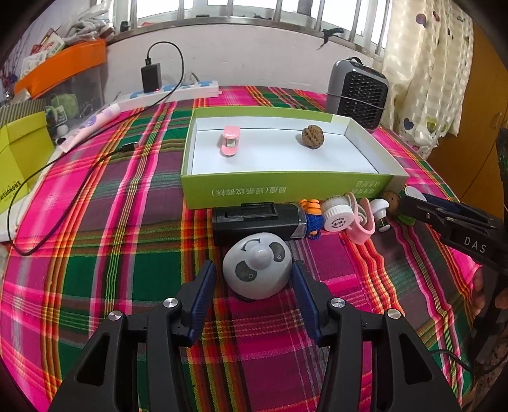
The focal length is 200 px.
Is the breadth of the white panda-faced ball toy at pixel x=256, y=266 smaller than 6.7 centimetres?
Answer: Yep.
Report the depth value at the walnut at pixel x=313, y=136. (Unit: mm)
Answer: 218 millimetres.
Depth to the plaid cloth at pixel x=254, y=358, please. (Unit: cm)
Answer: 9.0 centimetres.
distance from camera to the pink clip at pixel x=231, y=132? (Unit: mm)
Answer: 196 millimetres.
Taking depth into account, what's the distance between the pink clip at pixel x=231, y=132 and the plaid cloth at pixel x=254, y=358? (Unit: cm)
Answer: 20.3 centimetres.
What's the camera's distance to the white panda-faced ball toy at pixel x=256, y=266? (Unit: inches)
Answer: 4.3 inches.
